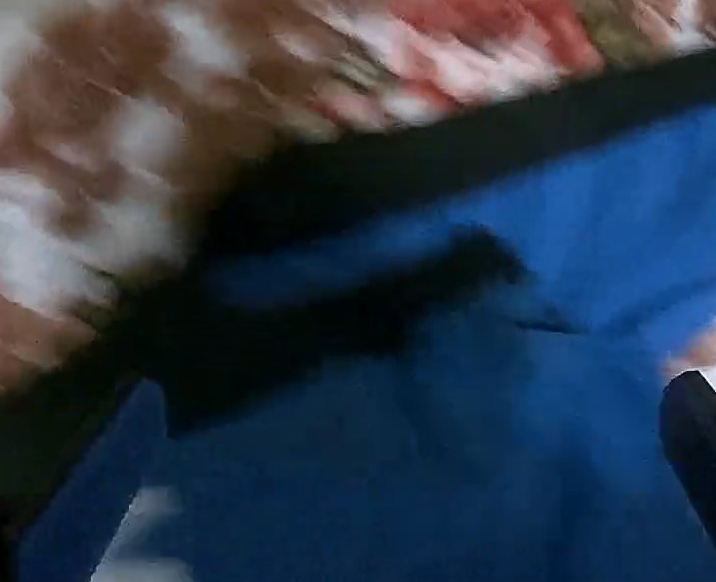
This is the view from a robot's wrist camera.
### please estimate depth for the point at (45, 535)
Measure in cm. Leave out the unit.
7.3

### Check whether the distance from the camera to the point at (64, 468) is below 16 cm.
yes

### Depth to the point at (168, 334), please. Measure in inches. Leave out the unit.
14.6

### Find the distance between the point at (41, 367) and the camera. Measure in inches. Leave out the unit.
15.8

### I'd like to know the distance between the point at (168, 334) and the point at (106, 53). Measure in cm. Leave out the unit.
26.4

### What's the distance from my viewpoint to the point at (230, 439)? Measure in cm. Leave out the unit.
31.8

